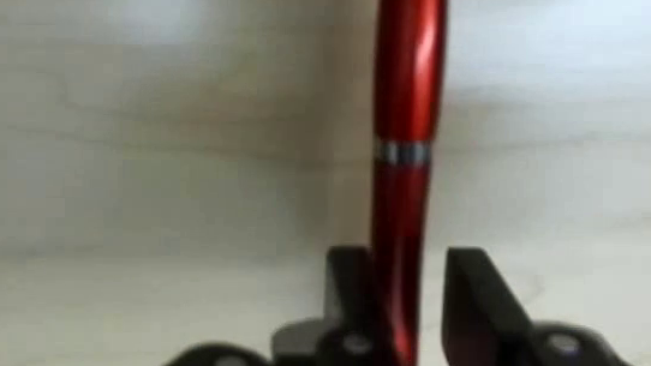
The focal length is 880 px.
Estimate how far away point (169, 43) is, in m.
0.179
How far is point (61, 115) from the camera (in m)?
0.184
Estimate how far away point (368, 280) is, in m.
0.152
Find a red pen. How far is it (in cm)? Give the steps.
Location: (411, 7)
Edges: (373, 104), (438, 107)
Size in the image = sqrt((438 - 373)**2 + (107 - 104)**2) = 65 px
True size ~ 1.1 cm
Depth = focal length * true size / size in the image = 880 * 1.1 / 65 = 14.9 cm
